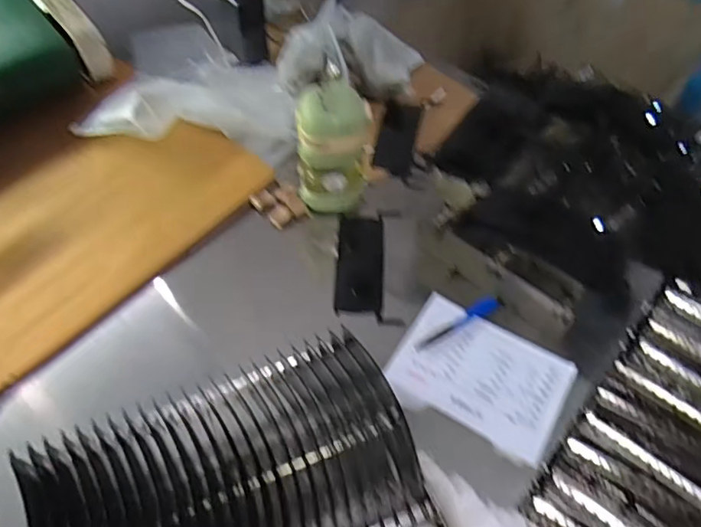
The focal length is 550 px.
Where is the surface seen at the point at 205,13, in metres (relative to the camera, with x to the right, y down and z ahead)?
(-0.226, -0.389, 0.863)

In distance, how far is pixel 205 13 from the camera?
2.832 ft

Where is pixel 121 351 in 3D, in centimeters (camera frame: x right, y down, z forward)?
(-25.4, 9.7, 61.3)

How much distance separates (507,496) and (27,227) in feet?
2.082

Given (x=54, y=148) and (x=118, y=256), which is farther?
(x=54, y=148)

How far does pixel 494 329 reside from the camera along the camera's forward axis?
64.6cm

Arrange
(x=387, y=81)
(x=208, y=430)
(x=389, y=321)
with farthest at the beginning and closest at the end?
1. (x=387, y=81)
2. (x=389, y=321)
3. (x=208, y=430)

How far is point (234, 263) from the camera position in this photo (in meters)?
0.692

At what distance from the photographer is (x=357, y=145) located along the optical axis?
2.200 ft

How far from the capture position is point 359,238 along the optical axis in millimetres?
783

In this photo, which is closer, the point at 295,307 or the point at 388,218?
the point at 295,307

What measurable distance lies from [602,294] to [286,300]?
1.228 ft

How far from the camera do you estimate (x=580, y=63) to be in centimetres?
187.7

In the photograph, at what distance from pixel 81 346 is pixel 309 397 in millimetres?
261

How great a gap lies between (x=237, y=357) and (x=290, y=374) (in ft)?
0.208

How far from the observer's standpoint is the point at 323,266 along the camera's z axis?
0.683m

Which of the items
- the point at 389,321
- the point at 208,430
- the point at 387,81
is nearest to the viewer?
the point at 208,430

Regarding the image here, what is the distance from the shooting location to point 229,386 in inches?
24.21

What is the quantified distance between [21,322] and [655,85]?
1.769 meters

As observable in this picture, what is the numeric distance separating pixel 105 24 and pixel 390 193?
1.776 feet

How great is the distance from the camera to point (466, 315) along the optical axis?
65.0cm

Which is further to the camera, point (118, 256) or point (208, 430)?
point (118, 256)

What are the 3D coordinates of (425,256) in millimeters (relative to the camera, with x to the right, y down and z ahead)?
(95, -8, 703)
